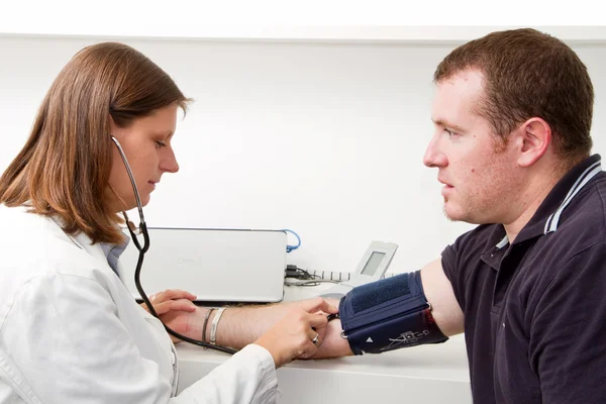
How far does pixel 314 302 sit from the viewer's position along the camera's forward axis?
4.29 ft

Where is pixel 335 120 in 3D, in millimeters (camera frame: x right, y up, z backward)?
(90, 223, -1818)

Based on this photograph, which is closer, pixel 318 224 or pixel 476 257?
pixel 476 257

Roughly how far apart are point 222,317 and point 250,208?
2.02 ft

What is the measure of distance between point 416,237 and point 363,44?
55 centimetres

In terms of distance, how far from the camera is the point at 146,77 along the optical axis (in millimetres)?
1011

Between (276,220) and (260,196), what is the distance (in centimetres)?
8

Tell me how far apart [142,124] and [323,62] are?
89 cm

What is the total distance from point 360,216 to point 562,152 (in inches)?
34.3

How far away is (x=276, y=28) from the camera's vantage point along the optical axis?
167 cm

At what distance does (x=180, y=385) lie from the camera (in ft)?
3.81

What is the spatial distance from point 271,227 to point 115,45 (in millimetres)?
926

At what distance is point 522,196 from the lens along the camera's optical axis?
1.04 metres

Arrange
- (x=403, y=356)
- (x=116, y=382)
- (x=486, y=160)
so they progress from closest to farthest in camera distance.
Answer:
(x=116, y=382) < (x=486, y=160) < (x=403, y=356)

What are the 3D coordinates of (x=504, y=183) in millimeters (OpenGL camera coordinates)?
(315, 29, -1039)

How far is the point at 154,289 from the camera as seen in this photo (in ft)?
4.66

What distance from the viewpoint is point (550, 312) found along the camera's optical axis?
838mm

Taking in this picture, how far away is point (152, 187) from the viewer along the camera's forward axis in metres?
1.10

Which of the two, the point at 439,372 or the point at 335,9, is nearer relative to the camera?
the point at 439,372

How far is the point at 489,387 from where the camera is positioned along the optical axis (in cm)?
103

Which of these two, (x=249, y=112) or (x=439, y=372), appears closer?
(x=439, y=372)

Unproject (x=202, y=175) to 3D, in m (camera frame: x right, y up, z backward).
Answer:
(-0.28, 0.08, -1.87)

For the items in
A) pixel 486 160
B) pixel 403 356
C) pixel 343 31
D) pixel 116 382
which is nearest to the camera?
pixel 116 382
